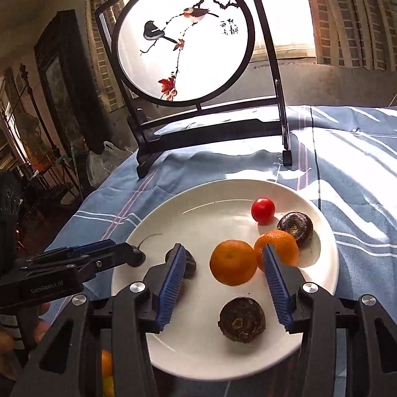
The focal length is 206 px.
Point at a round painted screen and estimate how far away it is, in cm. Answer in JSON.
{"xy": [187, 40], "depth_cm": 31.2}
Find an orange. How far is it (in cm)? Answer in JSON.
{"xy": [233, 266], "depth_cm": 15.9}
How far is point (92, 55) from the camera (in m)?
0.786
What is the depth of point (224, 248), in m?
0.168
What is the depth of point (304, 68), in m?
0.824
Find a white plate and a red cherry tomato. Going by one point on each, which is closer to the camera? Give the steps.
White plate: pixel (197, 346), depth ≈ 15.8 cm
Red cherry tomato: pixel (263, 210), depth ≈ 24.4 cm
Compare the depths: 15.8 < 24.4
Closer: white plate
